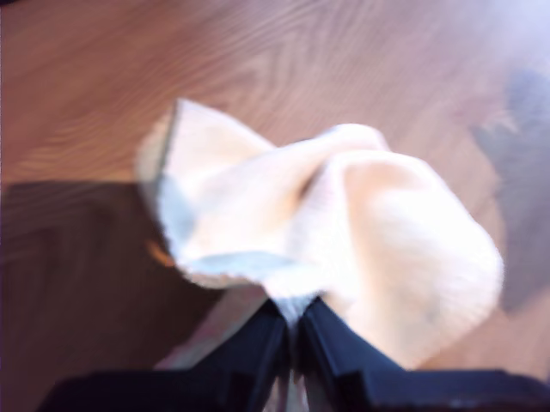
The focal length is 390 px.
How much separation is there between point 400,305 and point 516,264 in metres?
0.128

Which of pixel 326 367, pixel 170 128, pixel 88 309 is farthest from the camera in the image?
pixel 170 128

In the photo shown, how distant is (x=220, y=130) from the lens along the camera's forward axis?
0.250 m

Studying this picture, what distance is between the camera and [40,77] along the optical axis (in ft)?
0.771

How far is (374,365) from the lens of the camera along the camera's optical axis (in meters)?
0.080

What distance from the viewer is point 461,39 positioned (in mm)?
341

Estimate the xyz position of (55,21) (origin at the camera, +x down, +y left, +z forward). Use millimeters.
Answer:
(-121, 144, 249)

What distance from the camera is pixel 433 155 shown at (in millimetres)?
294

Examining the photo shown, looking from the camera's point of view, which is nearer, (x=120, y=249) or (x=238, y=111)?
(x=120, y=249)

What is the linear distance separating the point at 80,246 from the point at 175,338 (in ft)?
0.236

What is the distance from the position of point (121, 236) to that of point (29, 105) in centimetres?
9.6

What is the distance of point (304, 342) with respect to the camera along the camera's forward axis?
0.106 m

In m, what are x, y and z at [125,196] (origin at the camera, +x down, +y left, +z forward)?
(-0.008, 0.090, 0.226)

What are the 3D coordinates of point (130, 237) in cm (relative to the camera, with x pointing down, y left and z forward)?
(1.5, 8.5, 22.0)

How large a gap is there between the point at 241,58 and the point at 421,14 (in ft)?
0.571

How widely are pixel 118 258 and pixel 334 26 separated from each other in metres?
0.237

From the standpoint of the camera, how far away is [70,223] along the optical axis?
0.214 meters

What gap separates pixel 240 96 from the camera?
0.876ft

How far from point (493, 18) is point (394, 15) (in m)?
0.108

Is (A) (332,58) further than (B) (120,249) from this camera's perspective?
Yes

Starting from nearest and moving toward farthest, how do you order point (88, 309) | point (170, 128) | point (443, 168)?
point (88, 309)
point (170, 128)
point (443, 168)

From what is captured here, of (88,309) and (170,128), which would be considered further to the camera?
(170,128)

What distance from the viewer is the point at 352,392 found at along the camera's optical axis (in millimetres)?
61
